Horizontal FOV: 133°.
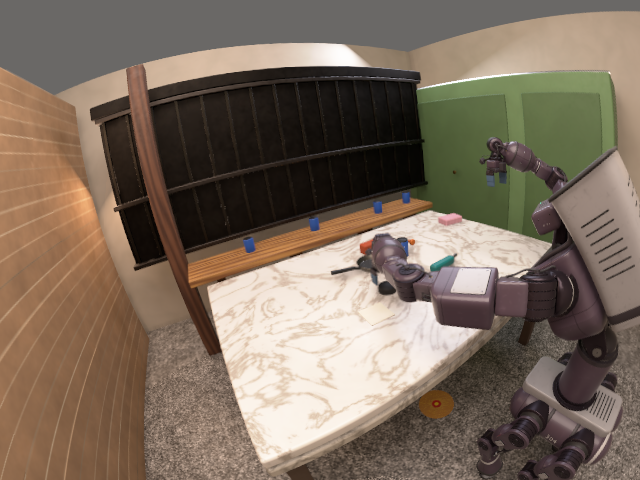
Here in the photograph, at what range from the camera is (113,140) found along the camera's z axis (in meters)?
1.42

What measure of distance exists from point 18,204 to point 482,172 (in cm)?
317.3

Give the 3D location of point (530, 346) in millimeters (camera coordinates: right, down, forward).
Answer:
(1480, 749, 1438)

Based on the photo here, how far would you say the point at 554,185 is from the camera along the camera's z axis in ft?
2.94

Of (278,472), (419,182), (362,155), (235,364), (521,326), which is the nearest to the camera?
(278,472)

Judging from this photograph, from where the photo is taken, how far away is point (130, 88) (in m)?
1.26

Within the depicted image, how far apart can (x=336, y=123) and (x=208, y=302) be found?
6.857ft

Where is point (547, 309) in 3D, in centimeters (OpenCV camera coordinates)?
(51.8, 15.8, 46.3)

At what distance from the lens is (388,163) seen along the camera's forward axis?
97.73 inches

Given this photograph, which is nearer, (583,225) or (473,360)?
(583,225)

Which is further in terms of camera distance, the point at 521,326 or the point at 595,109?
the point at 521,326

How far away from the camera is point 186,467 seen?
1038 millimetres

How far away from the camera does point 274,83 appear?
1.79 m

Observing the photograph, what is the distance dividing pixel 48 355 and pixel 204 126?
1.67 m

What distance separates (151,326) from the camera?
7.728 feet

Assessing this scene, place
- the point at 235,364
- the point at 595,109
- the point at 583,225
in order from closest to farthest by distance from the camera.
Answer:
the point at 583,225 < the point at 235,364 < the point at 595,109

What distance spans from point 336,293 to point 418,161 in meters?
2.00

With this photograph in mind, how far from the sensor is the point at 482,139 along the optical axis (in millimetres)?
1966

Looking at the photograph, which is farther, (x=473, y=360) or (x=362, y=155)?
(x=362, y=155)

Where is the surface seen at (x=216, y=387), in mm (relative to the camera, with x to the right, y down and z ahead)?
(-727, 1036, 1651)

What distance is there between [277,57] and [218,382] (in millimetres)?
2872

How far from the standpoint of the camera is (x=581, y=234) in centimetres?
43.1

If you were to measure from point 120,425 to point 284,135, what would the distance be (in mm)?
2255
